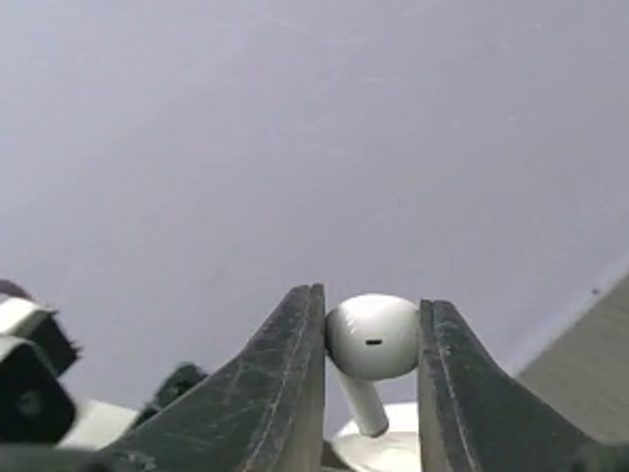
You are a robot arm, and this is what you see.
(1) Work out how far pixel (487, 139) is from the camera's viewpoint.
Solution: approximately 74.2 cm
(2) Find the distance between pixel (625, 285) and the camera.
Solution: approximately 72.4 cm
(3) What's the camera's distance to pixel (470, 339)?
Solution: approximately 11.8 cm
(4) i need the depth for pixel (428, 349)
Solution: approximately 11.5 cm
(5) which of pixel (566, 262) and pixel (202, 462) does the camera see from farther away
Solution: pixel (566, 262)
